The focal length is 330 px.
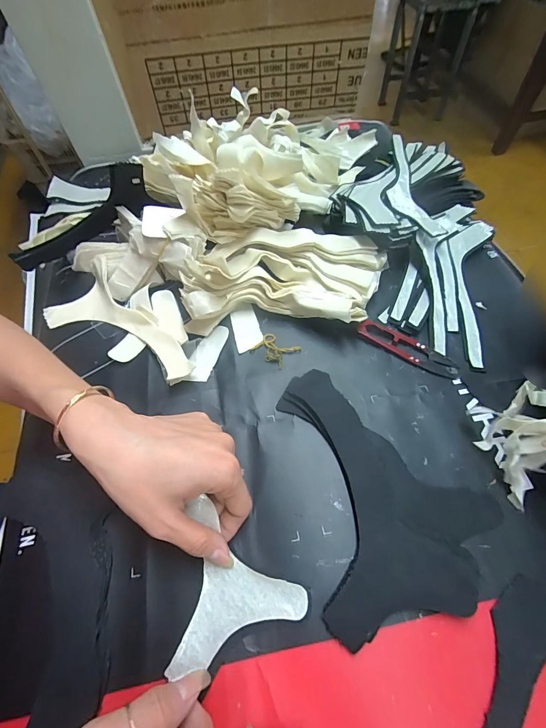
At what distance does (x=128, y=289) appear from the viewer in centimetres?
35.7

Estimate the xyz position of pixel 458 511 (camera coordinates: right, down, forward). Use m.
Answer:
(0.141, 0.112, 0.249)

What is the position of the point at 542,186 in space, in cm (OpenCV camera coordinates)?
(117.3, -77.3, 142.8)

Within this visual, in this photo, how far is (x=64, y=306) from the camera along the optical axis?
355mm

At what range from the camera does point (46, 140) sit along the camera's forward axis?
1085mm

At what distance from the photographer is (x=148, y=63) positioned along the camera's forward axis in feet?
1.496

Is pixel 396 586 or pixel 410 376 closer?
pixel 396 586

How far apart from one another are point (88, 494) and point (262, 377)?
17.0 centimetres

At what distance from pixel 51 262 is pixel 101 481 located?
333 millimetres

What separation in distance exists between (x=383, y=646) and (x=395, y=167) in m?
0.460

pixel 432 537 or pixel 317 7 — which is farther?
pixel 317 7

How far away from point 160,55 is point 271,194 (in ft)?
1.033

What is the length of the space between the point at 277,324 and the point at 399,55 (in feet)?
8.057

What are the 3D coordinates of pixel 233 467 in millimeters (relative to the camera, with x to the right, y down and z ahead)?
(-26, 69, 218)

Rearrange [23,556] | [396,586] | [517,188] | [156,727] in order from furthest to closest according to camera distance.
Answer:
[517,188] > [23,556] > [396,586] > [156,727]

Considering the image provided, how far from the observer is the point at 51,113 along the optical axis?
1073 millimetres

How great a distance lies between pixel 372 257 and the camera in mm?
349

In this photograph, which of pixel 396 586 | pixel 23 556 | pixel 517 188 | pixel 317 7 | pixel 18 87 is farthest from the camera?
pixel 517 188

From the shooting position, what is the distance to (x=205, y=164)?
0.373 m

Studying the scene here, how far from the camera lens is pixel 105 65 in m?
0.432

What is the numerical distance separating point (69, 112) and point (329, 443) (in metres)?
0.572

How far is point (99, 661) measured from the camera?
0.203 meters

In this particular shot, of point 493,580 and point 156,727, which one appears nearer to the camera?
point 156,727
